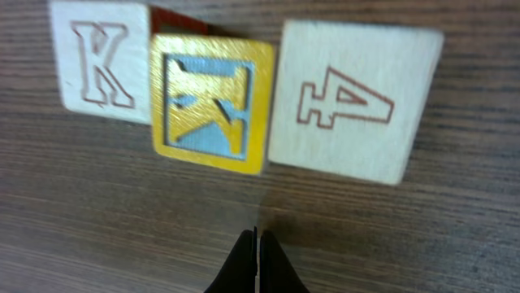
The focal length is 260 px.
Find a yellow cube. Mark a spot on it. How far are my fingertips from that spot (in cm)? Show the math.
Where the fingertips would meet: pixel (257, 242), depth ≈ 9.5 cm
Yellow cube: pixel (212, 72), depth ≈ 5.8 cm
Forward = object depth − fingertip depth = 5.8 − 9.5 = -3.7 cm
Right of the fingertips ≈ -1.0 cm
Down from the fingertips ≈ -5.1 cm
Distance = √(forward² + right² + down²) = √((-3.7)² + (-1.0)² + (-5.1)²) = 6.4 cm
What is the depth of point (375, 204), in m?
0.086
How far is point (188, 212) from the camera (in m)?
0.109
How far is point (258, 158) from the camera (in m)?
0.060
